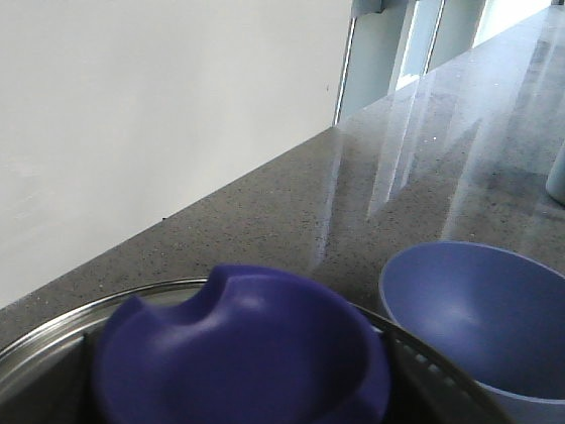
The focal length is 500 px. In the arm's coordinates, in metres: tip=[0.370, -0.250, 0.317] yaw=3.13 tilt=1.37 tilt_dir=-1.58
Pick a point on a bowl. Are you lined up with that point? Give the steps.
Bowl: pixel (254, 381)
Spot straight below the gripper: (240, 363)
Gap right in the image ≈ 0.003 m
Gap up in the image ≈ -0.005 m
Image right, in the arm's axes = (cos(yaw), sin(yaw)) = (cos(3.13), sin(3.13)) = (-1.000, 0.012)
Image up, in the arm's axes = (-sin(yaw), cos(yaw)) = (-0.012, -1.000)
Move = gap right · image right + gap up · image up = 0.003 · (-1.000, 0.012) + (-0.005) · (-0.012, -1.000) = (-0.003, 0.005) m
Target = tip + move = (0.370, -0.250) + (-0.003, 0.005) = (0.367, -0.245) m
Distance to move = √((-0.003)² + 0.005²) = 0.006 m
Lined up (within 0.02 m)? 0.006 < 0.02, so yes
